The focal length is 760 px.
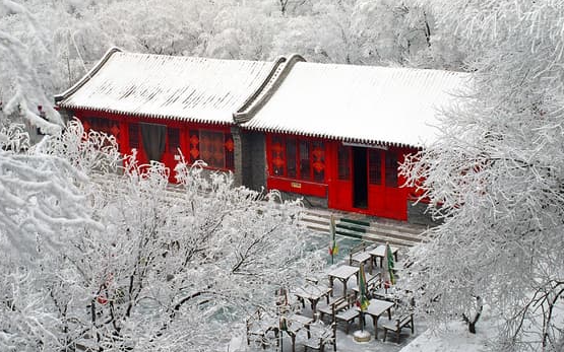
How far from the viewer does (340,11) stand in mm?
30982

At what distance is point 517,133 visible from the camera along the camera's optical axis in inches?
370

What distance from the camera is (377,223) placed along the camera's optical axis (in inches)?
688

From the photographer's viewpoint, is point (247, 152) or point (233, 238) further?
point (247, 152)

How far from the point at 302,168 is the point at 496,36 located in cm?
972

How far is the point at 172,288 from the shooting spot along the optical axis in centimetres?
974

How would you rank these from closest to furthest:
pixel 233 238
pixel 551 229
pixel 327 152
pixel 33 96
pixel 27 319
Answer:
pixel 33 96
pixel 27 319
pixel 551 229
pixel 233 238
pixel 327 152

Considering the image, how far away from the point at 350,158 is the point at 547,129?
9575 mm

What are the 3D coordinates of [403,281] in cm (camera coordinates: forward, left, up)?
(1119, -180, -156)

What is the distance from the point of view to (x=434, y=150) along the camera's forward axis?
10.2m

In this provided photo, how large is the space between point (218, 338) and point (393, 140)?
8334 millimetres

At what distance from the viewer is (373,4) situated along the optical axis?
26.9 metres

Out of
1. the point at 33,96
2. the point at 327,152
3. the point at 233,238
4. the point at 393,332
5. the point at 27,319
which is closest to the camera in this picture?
the point at 33,96

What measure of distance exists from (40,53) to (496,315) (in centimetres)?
713

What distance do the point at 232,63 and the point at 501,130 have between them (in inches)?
528

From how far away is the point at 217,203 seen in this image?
10.6 metres

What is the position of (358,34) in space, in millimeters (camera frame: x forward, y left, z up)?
(27777, -2786, 5157)

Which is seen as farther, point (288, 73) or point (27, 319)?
point (288, 73)

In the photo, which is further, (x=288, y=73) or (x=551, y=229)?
(x=288, y=73)

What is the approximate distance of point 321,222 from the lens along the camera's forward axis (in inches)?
715

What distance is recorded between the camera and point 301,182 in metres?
19.1

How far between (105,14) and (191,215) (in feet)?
95.0

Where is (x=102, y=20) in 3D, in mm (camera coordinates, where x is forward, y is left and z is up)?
(36599, 8562, 7406)
